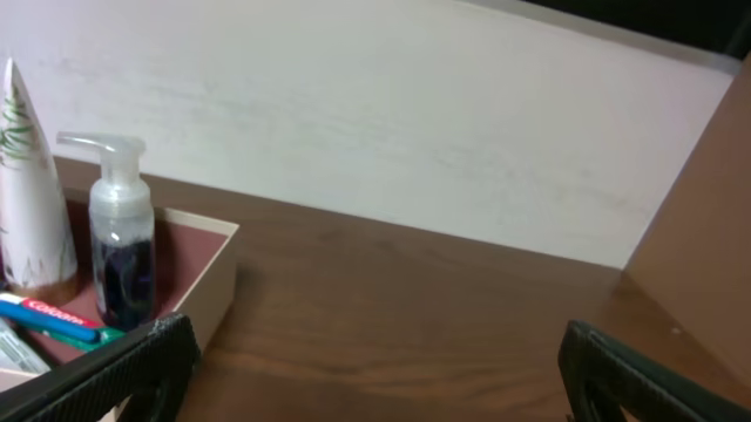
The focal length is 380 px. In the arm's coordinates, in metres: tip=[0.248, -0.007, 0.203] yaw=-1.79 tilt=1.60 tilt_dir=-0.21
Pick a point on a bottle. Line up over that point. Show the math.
Bottle: at (40, 263)
Where the gripper would land: below the image
Offset right in the image ≈ -0.253 m
Offset up in the image ≈ 0.192 m
Image right, in the arm's axes = (cos(yaw), sin(yaw)) = (cos(-1.79), sin(-1.79)) = (-0.217, -0.976)
Image up, in the arm's axes = (-sin(yaw), cos(yaw)) = (0.976, -0.217)
Move = offset right * image right + offset up * image up = -0.253 * (-0.217, -0.976) + 0.192 * (0.976, -0.217) = (0.242, 0.205) m
Goal = tip + move = (0.248, -0.007) + (0.242, 0.205) = (0.490, 0.198) m
Distance to move = sqrt(0.242^2 + 0.205^2) = 0.317 m
Lined up to begin with (within 0.02 m)? 0.317 >= 0.02, so no
